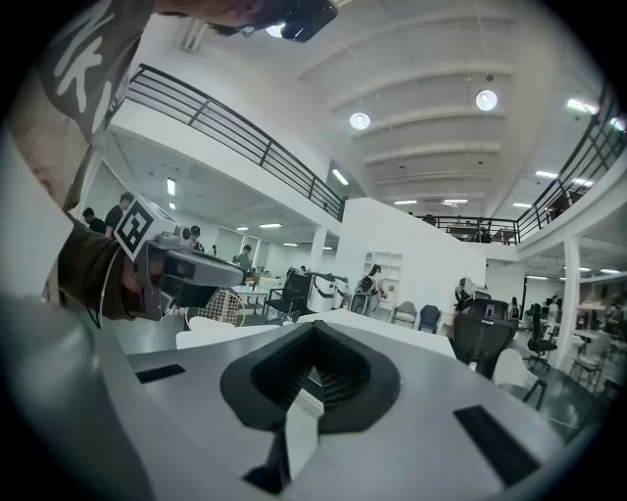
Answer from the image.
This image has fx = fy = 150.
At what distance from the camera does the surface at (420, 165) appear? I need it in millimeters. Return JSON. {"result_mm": 4447}
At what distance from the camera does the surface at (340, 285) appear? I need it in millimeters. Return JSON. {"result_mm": 3465}
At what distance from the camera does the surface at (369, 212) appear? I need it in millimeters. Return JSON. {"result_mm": 4010}
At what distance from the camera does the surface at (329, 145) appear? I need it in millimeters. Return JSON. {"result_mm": 4072}
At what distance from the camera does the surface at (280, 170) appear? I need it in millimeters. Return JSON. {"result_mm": 2946}
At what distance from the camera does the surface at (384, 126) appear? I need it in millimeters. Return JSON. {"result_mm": 3484}
